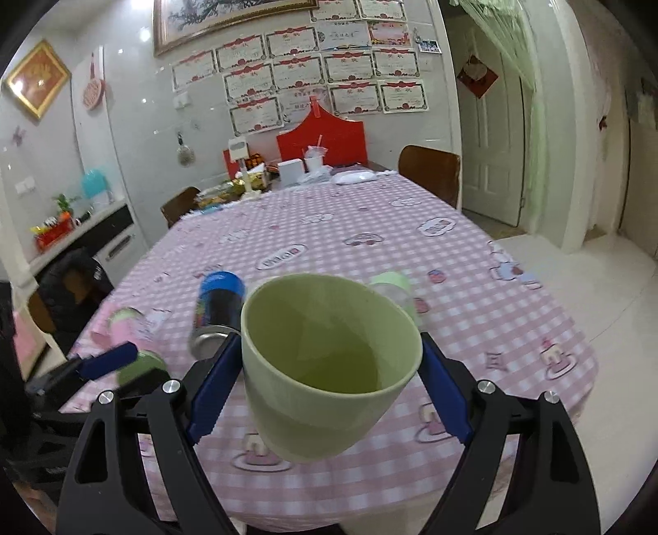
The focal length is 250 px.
Q1. What's the depth to pixel column 198, row 151? In centimeters, please. Return JSON.
A1. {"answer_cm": 119.1}

Q2. which is deeper pixel column 278, row 440 or pixel column 311, row 78
Return JSON.
A2. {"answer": "pixel column 311, row 78"}

Q3. Determine whether pixel column 500, row 118 or pixel column 388, row 221 is closer to the camera. Return JSON.
A3. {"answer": "pixel column 388, row 221"}

Q4. Please compare pixel column 334, row 65 and pixel column 226, row 173 and say which is nearer to the camera. Return JSON.
A4. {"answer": "pixel column 334, row 65"}

Q5. Please determine how far apart pixel column 500, row 118 and pixel column 226, row 173 are. In centimeters, please. Return JSON.
A5. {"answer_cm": 214.6}

